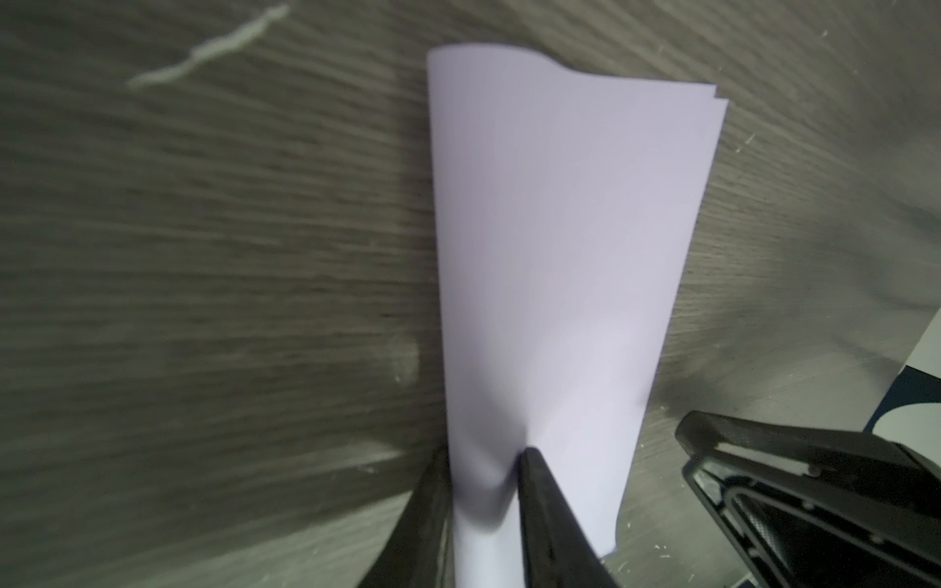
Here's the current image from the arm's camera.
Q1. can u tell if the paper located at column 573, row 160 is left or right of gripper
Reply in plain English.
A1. To reach the paper located at column 573, row 160, the hand has to go right.

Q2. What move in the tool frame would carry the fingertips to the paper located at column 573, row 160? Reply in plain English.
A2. The TCP reaches the paper located at column 573, row 160 after a tool-frame translation of 22 mm to the right, 77 mm up and 15 mm forward.

